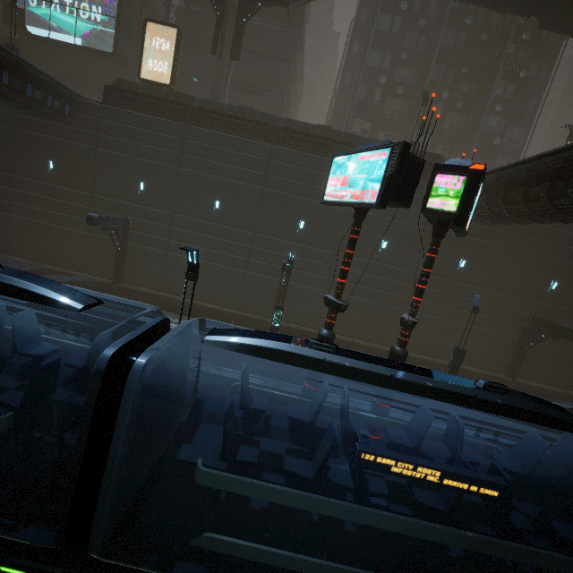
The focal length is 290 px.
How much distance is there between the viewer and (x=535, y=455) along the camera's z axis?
5.22 m

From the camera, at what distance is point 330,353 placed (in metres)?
4.40

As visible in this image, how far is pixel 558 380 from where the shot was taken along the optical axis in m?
21.6

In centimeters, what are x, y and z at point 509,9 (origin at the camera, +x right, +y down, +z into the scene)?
(1668, -2069, 2139)

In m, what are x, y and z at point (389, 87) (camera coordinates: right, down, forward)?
(10.15, -19.72, 28.36)

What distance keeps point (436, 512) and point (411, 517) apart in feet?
2.86

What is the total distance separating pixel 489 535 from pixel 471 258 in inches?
779

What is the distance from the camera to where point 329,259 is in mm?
20531

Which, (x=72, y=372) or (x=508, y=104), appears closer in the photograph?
(x=72, y=372)

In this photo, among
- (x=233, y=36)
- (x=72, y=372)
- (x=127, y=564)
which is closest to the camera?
(x=127, y=564)

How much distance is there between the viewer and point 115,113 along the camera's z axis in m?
19.4

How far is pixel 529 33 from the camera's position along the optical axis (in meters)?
25.6

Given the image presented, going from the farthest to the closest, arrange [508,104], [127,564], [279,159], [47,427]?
1. [508,104]
2. [279,159]
3. [47,427]
4. [127,564]

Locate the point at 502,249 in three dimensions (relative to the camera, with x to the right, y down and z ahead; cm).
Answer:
(1496, -257, 1983)

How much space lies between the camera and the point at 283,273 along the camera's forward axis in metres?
19.7

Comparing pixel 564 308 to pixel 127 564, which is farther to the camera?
pixel 564 308

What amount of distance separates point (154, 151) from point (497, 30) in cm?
3337

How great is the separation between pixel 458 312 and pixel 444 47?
24485mm

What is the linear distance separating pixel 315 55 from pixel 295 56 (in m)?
51.4

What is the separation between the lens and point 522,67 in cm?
2620

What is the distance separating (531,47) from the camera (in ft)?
84.9

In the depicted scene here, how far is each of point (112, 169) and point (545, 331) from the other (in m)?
31.8

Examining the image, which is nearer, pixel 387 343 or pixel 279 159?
pixel 279 159
